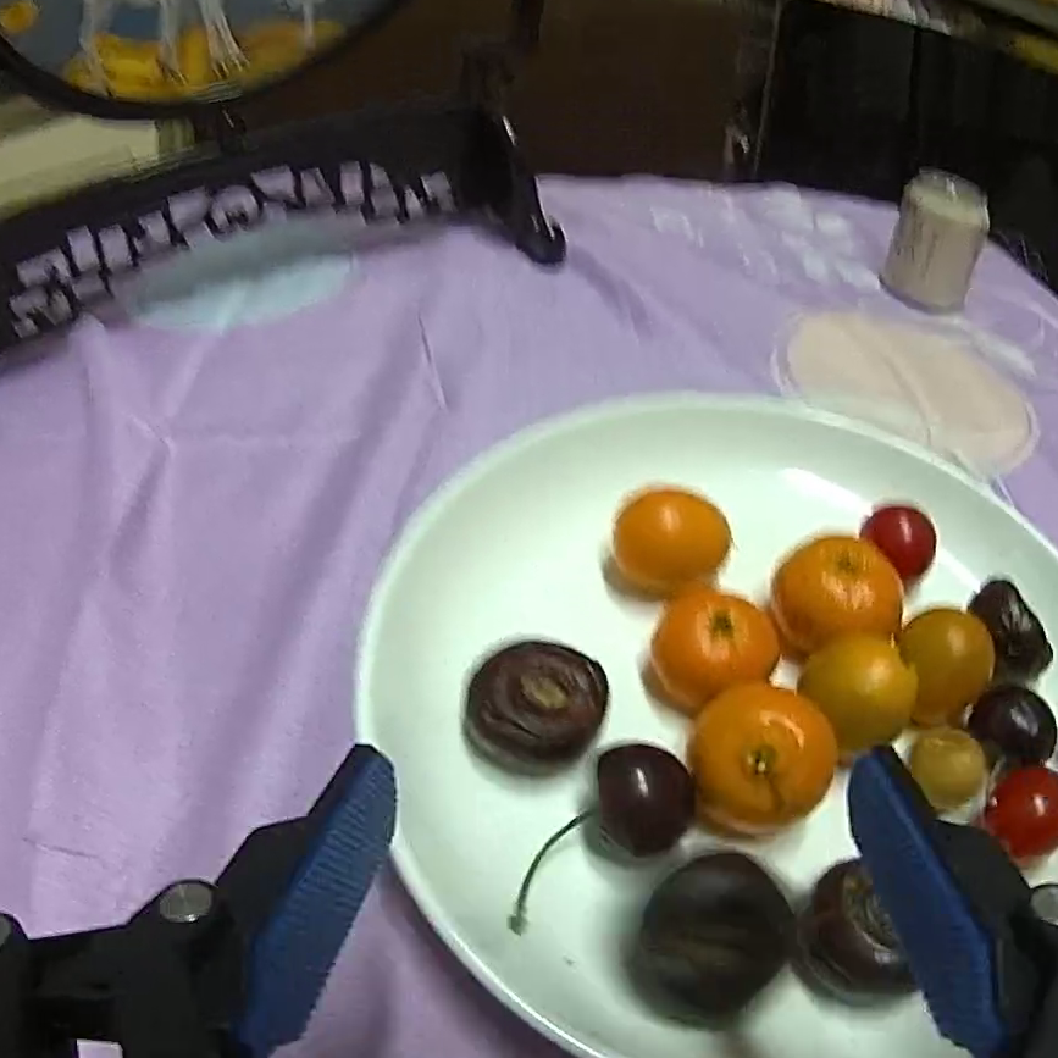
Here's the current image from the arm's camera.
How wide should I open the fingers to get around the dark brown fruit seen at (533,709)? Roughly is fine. 4 cm
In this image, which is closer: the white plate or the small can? The white plate
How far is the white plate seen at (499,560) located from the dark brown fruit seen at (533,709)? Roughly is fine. 7 cm
